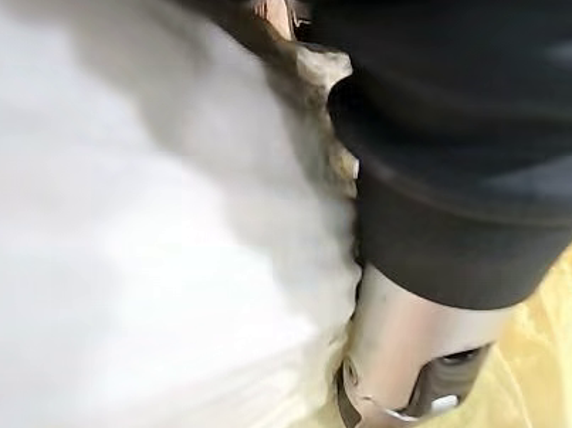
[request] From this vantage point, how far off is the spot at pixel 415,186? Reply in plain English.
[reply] As far as I can tell, the spot at pixel 415,186 is 0.071 m from the camera.
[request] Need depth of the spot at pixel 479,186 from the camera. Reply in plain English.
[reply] The range from the camera to the spot at pixel 479,186 is 0.067 m.
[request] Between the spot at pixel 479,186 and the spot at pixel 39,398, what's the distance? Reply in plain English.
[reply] The vector from the spot at pixel 479,186 to the spot at pixel 39,398 has a length of 0.072 m.
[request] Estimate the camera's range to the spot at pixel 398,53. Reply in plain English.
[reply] The scene depth at the spot at pixel 398,53 is 0.061 m.
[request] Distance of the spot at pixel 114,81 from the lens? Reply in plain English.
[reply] The spot at pixel 114,81 lies at roughly 0.071 m from the camera.
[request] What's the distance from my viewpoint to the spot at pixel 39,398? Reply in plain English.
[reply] From where the picture was taken, the spot at pixel 39,398 is about 0.060 m away.
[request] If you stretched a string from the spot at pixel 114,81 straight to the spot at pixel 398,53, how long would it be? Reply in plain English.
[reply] The estimated distance from the spot at pixel 398,53 to the spot at pixel 114,81 is 0.045 m.
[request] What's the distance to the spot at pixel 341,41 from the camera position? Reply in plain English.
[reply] From the lens, the spot at pixel 341,41 is about 0.066 m away.
